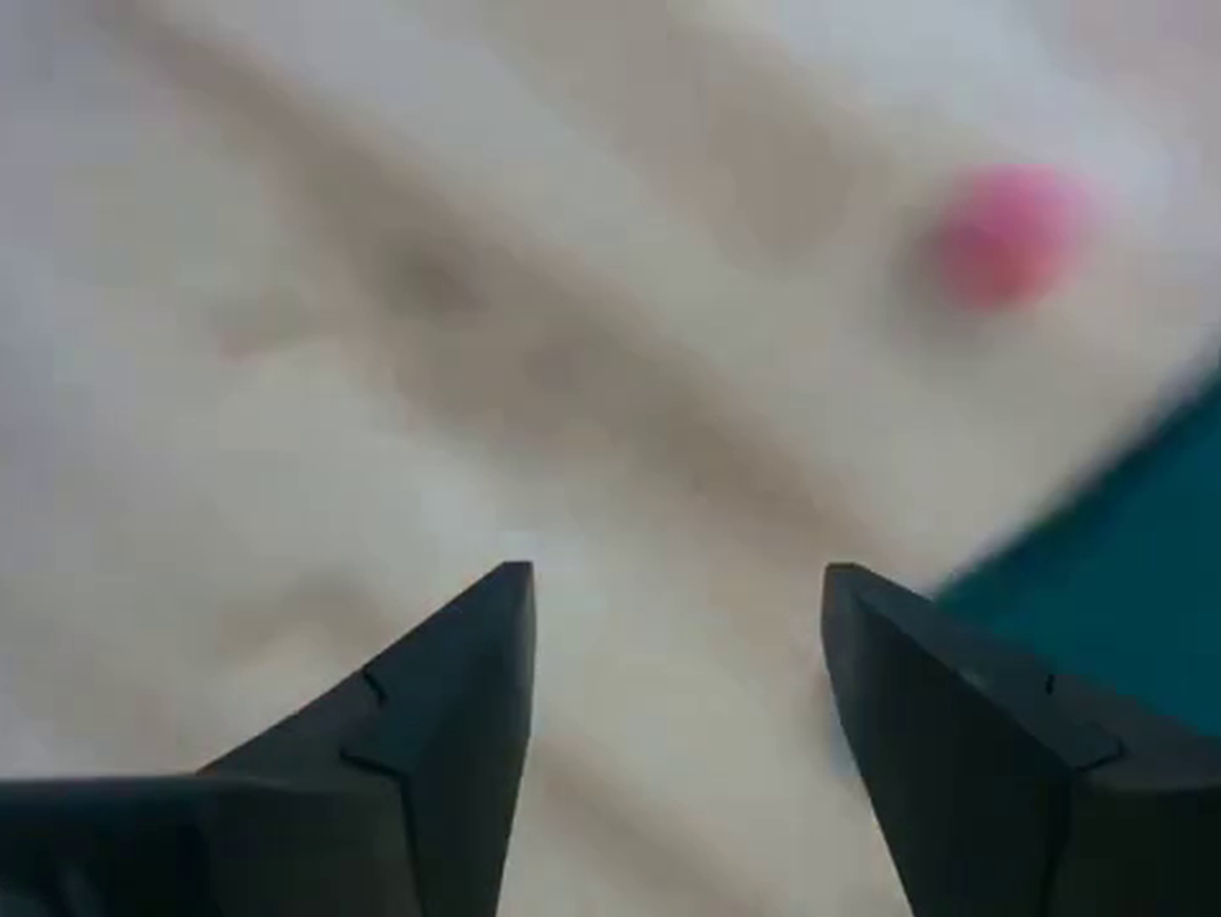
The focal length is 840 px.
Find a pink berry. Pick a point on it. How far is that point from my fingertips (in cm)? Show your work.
Where the fingertips would meet: pixel (706, 599), depth ≈ 10.9 cm
Pink berry: pixel (1010, 233), depth ≈ 20.2 cm
Forward = object depth - fingertip depth = 20.2 - 10.9 = 9.3 cm
Right of the fingertips ≈ 8.3 cm
Down from the fingertips ≈ -7.3 cm
Straight-line distance = √(forward² + right² + down²) = √(9.3² + 8.3² + (-7.3)²) = 14.4 cm
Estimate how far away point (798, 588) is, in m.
0.23
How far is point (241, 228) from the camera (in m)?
0.23
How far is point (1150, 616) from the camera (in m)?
0.21
